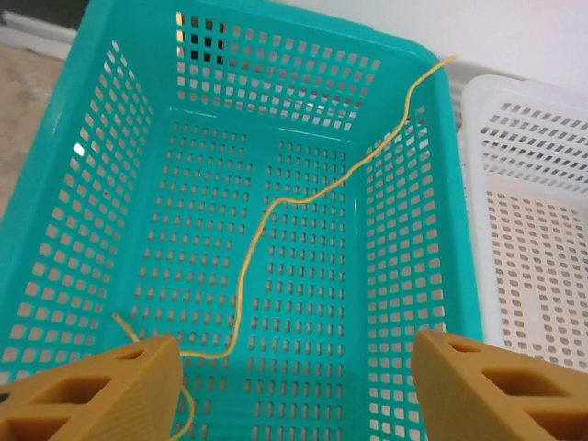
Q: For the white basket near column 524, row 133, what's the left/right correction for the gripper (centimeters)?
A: right 21.7
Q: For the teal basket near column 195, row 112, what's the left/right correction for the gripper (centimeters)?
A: left 9.1
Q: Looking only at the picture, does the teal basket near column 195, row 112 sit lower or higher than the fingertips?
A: Higher
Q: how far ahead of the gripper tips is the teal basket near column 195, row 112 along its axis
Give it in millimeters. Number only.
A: 271
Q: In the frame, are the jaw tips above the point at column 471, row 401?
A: Yes
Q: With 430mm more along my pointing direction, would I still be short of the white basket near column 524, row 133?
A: No
